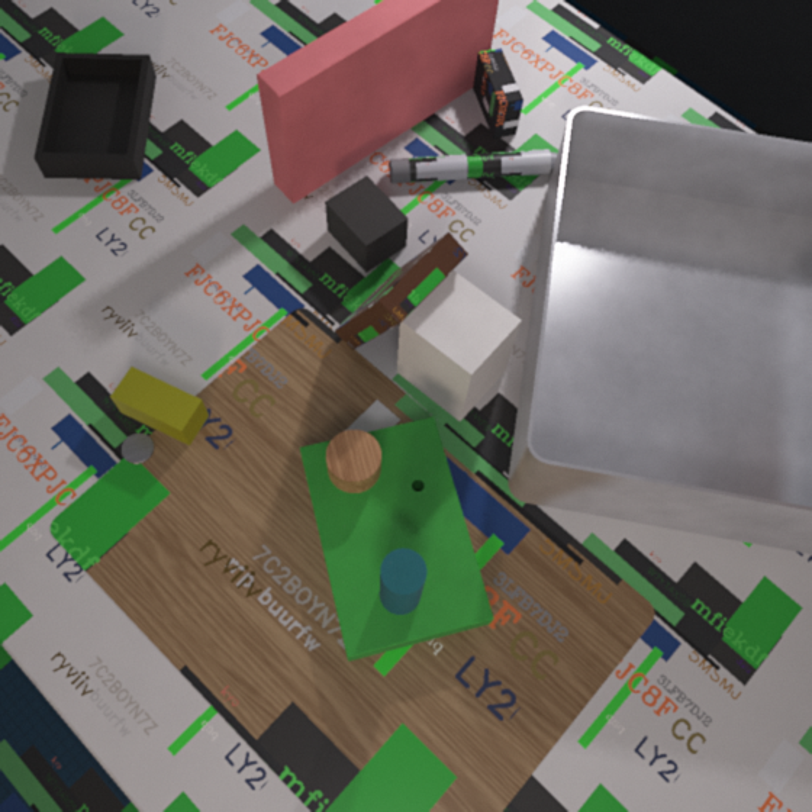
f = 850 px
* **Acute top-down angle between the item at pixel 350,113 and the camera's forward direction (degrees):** 45
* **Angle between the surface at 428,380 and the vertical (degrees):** 0
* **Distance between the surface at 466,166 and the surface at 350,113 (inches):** 4
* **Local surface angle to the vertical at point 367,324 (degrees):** 0
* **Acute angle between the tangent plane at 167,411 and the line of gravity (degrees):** 90
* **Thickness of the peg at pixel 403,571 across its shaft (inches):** 1
